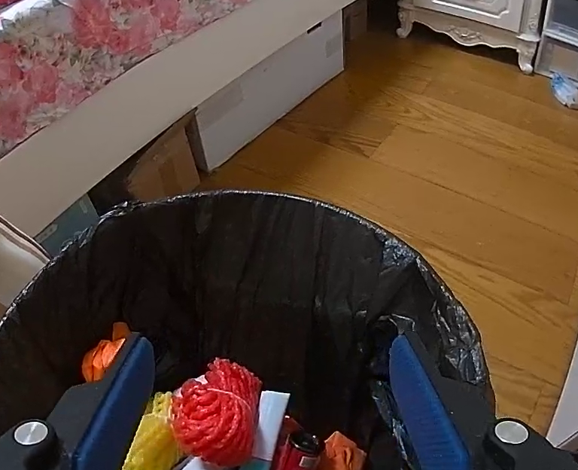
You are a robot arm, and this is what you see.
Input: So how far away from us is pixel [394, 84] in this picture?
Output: 1.416 m.
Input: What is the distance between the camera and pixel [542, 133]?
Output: 1.210 m.
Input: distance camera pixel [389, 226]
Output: 1.017 m.
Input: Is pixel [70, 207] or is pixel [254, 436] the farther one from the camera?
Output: Pixel [70, 207].
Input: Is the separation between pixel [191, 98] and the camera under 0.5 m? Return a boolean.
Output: False
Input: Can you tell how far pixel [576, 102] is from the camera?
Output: 1.295 m.
